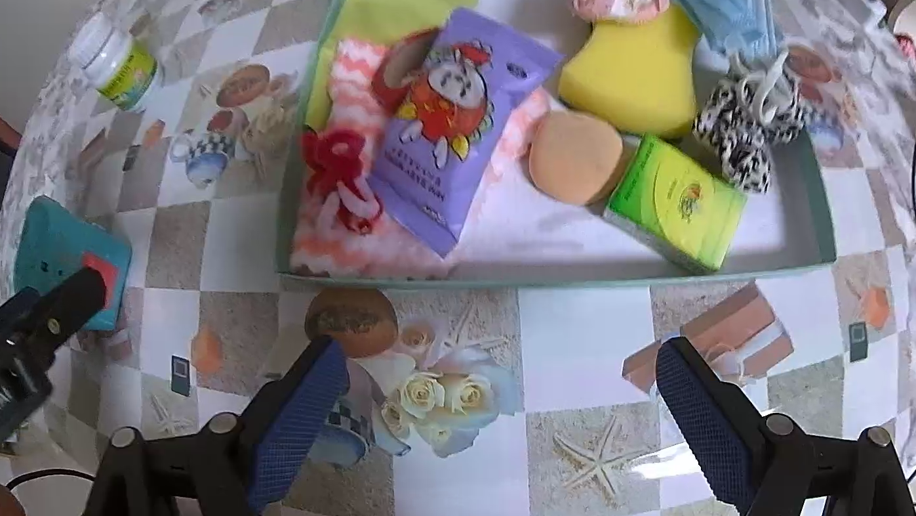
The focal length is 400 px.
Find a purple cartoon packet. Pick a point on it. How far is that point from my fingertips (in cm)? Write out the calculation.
Where the fingertips would meet: at (500, 333), depth ≈ 12.9 cm
Purple cartoon packet: at (480, 67), depth ≈ 15.6 cm
Forward = object depth - fingertip depth = 15.6 - 12.9 = 2.7 cm
Right of the fingertips ≈ -0.8 cm
Down from the fingertips ≈ -10.0 cm
Total distance = √(forward² + right² + down²) = √(2.7² + (-0.8)² + (-10.0)²) = 10.4 cm
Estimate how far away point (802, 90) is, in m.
0.227
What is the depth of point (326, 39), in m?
0.221
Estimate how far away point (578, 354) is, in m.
0.186
